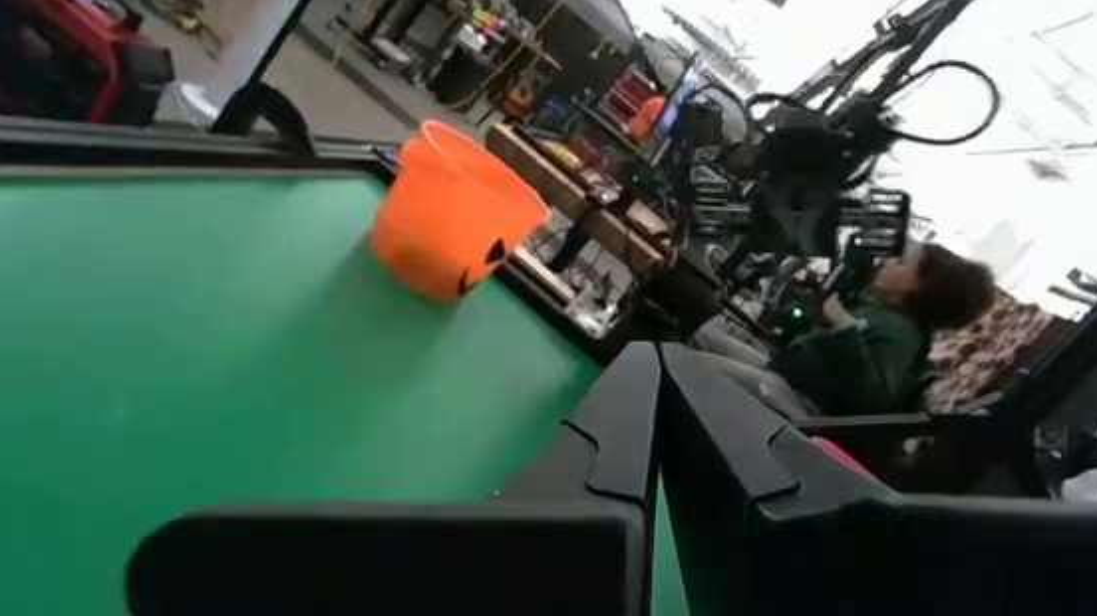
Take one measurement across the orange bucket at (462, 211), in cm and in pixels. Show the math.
True size ≈ 11.7 cm
Edge pixels: (399, 173), (499, 264)
Size in pixels = √((499 − 399)² + (264 − 173)²) = 135 px
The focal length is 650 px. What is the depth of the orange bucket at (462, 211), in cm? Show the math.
Depth = focal length × true size ÷ size in pixels = 650 × 11.7 ÷ 135 = 56.3 cm
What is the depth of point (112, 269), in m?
0.343
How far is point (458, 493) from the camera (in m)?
0.385
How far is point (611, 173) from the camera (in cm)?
231.7
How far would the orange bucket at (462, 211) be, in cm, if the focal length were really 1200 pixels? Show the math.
Depth = focal length × true size ÷ size in pixels = 1200 × 11.7 ÷ 135 = 104.0 cm
